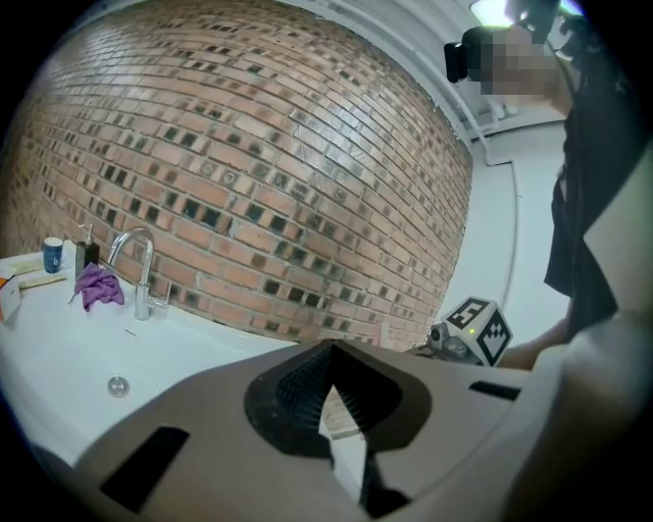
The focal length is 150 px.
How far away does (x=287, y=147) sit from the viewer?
40.1 cm

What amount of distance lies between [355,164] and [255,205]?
1.223 feet

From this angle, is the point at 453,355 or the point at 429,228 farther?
the point at 429,228

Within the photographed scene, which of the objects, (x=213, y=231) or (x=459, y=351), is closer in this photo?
(x=459, y=351)

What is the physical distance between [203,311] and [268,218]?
34.6 cm

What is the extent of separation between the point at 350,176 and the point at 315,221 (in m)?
0.209

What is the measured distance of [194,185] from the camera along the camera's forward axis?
321 millimetres

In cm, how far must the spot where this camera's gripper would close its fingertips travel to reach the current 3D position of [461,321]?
17.0

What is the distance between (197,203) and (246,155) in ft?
0.639

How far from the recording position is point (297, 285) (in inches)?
19.10

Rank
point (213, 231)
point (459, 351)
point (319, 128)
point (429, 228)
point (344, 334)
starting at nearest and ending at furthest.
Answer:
1. point (459, 351)
2. point (213, 231)
3. point (319, 128)
4. point (344, 334)
5. point (429, 228)

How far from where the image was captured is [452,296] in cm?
83.0

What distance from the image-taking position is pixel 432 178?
2.211 ft

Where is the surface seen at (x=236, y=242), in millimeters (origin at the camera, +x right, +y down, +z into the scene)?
(-263, -60, 395)

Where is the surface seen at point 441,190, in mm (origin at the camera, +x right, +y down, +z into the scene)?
(636, -419, 718)

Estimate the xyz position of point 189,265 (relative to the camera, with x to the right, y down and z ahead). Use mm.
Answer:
(-398, 6, 350)

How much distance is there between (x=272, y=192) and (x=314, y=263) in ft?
0.833

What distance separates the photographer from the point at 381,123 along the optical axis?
1.673ft

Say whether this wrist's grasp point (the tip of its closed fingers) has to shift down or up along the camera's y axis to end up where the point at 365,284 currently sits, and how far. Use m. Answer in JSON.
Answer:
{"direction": "down", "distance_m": 0.032}

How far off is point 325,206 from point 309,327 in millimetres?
423

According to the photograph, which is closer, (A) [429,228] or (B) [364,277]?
(B) [364,277]

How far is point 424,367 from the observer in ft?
0.194

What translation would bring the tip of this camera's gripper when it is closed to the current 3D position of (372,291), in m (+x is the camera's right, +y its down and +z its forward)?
(0.170, 0.060, 0.502)

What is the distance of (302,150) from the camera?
42.0 centimetres

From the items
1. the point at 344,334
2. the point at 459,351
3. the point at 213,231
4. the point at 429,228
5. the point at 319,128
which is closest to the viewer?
the point at 459,351

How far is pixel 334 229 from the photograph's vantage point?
0.504 meters

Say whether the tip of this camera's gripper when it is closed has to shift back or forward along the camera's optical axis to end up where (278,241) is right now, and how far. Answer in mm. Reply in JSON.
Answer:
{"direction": "forward", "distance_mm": 330}
